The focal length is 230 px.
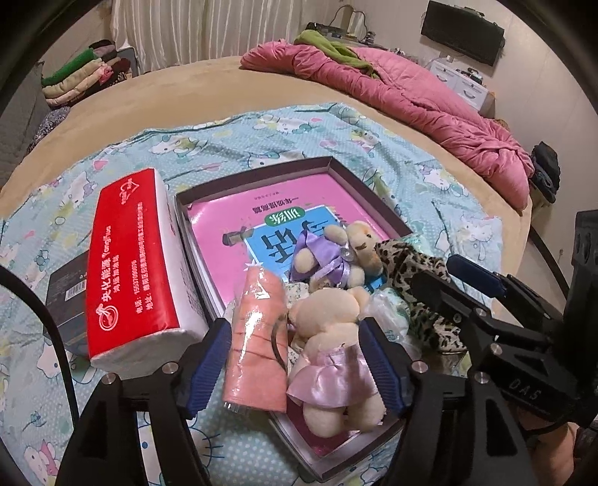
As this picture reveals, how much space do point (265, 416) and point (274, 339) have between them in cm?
8.1

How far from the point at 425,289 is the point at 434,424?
94 millimetres

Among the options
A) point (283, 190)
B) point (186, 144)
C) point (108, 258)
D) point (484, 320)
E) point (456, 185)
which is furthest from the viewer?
point (456, 185)

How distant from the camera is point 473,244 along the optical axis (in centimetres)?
28.9

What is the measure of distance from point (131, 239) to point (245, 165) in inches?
9.43

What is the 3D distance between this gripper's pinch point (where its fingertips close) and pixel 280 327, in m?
0.021

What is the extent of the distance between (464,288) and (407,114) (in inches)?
22.38

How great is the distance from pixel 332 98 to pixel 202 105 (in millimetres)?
398

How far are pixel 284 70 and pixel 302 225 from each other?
2.919ft

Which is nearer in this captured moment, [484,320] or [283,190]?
[484,320]

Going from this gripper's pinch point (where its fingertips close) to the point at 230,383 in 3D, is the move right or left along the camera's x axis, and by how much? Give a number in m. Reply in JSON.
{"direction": "left", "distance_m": 0.036}

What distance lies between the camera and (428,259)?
15.3 centimetres

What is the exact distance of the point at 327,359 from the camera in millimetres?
128

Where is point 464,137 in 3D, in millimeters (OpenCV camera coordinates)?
(493, -365, 466)

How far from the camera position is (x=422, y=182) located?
14.03 inches

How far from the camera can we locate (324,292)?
162 mm

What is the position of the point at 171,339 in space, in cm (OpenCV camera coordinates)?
(-6.8, 4.2, 10.6)

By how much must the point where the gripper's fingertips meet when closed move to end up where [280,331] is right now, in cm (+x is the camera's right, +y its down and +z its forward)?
(-1.1, 1.1, 1.4)

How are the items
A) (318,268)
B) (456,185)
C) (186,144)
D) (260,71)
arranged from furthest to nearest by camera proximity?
1. (260,71)
2. (456,185)
3. (186,144)
4. (318,268)

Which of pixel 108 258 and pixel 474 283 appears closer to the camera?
pixel 108 258

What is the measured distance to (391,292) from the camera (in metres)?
0.151

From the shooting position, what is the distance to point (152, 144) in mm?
343

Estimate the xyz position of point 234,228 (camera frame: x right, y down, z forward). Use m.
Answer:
(-0.068, -0.036, 0.243)

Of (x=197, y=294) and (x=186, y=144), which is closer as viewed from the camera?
(x=197, y=294)

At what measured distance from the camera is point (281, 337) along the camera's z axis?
14.3cm

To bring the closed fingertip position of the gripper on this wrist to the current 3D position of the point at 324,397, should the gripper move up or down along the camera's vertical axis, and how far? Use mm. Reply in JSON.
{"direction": "down", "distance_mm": 43}

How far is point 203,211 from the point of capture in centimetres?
24.5
